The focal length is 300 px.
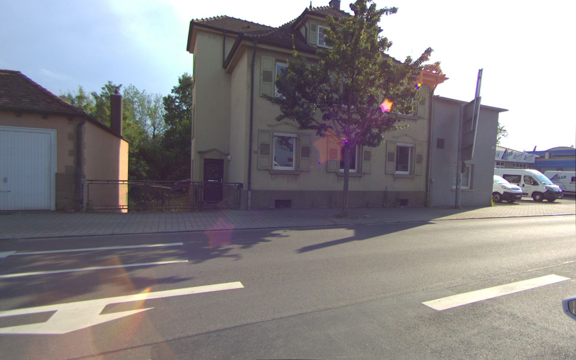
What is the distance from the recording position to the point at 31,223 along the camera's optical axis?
7.75 m

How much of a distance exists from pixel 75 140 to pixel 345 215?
9.61 metres

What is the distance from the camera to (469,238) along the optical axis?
770 centimetres

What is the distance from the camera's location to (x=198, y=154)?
14.6m

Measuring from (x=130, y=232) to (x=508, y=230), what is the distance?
35.4 ft

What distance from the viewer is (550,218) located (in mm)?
12198

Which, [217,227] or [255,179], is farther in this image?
[255,179]

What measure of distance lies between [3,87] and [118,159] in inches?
297

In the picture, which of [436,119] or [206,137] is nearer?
[206,137]

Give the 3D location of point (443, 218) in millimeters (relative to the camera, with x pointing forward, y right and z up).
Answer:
(11313, 5874, -1354)

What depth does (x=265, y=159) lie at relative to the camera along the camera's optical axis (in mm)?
12261

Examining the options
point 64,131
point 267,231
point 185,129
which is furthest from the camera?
point 185,129

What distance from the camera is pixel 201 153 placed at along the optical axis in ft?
48.2

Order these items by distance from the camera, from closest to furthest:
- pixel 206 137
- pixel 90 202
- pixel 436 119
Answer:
pixel 90 202
pixel 206 137
pixel 436 119

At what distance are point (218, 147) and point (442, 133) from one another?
39.5ft

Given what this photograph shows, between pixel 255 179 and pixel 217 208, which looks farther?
pixel 255 179

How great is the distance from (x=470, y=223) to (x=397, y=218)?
2401 mm

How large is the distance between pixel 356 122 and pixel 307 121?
192 cm

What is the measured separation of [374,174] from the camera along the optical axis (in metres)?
14.5

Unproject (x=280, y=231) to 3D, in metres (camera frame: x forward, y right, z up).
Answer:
(7.90, -0.26, -1.25)

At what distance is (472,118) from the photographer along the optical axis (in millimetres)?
14005

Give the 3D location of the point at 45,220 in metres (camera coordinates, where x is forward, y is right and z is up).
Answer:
(8.06, -6.69, -1.00)

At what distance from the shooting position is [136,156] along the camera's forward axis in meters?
32.7
